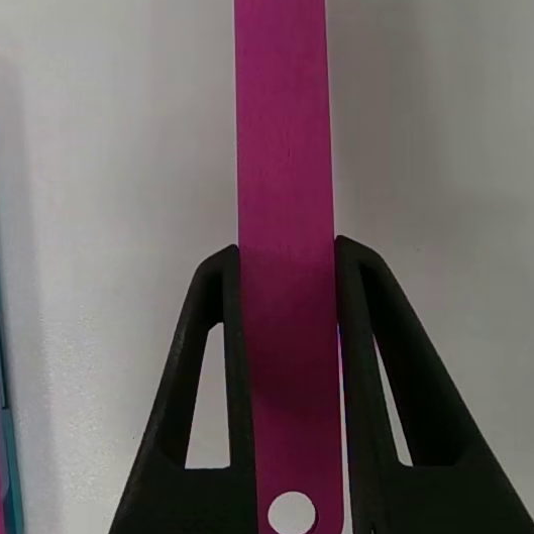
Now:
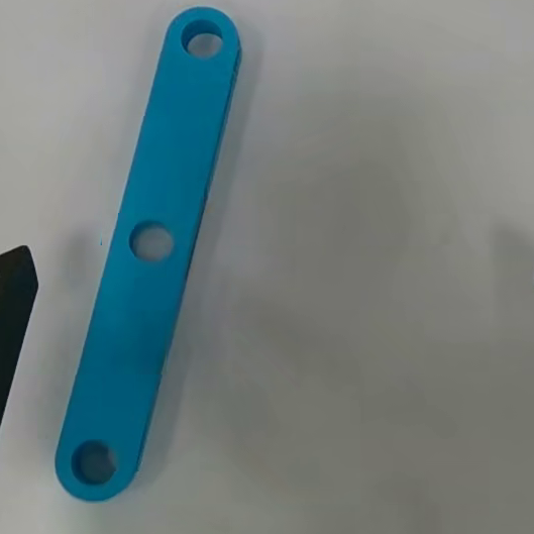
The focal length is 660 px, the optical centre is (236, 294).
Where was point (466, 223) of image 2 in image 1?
out of view
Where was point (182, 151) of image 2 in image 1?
out of view
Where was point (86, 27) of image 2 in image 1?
out of view
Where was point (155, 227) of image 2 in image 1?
out of view
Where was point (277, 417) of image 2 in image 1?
out of view
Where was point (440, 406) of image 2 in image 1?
out of view
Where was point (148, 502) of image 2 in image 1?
out of view
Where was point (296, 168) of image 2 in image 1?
out of view
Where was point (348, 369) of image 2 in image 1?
out of view
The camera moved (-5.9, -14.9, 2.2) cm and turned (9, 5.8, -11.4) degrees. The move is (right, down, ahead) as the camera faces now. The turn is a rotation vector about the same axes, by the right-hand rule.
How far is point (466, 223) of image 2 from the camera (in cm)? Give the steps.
Same point in image 1: out of view, so can't triangulate
Depth by eye: about 16.1 cm
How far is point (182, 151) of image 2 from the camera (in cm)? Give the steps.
Same point in image 1: out of view, so can't triangulate
Depth by eye: about 15.6 cm
